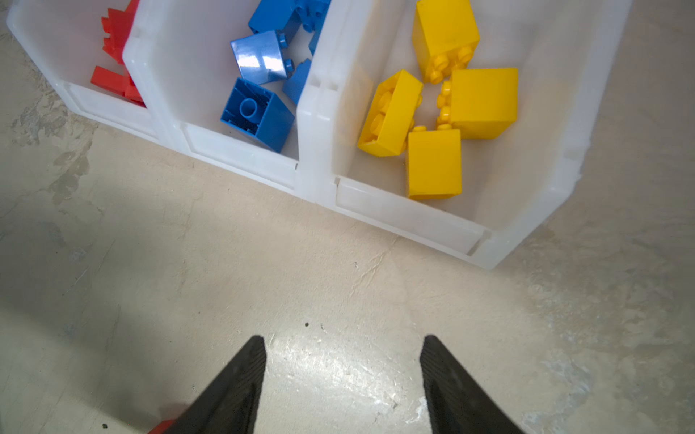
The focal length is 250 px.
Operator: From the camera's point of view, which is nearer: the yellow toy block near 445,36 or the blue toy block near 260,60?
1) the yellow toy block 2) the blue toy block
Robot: 1)
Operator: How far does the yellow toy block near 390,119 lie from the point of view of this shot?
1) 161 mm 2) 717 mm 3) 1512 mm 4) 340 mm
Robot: 1)
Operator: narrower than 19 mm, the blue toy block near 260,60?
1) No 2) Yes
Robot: 1)
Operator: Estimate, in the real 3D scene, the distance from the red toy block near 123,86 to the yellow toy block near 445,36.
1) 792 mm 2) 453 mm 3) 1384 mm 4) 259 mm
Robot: 4)
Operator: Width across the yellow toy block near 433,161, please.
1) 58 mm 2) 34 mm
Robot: 2)
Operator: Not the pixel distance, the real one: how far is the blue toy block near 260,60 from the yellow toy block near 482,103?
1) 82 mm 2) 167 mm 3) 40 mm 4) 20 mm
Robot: 2)
